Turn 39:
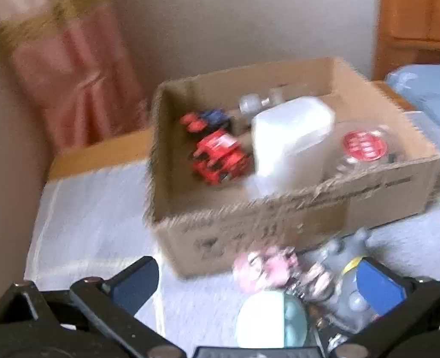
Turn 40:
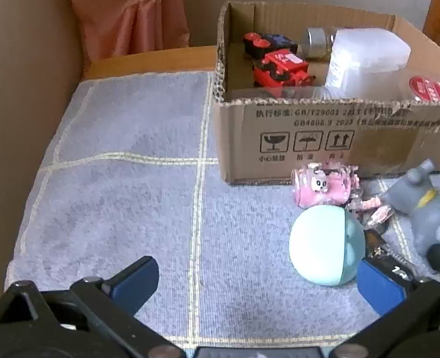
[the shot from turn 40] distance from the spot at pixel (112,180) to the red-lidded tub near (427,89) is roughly 11.8in
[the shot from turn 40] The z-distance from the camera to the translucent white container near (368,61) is 8.4in.
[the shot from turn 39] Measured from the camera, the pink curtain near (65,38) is 20.4in away.
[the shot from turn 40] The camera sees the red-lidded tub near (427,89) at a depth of 9.8in.
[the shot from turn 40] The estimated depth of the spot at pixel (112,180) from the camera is 10.1in.
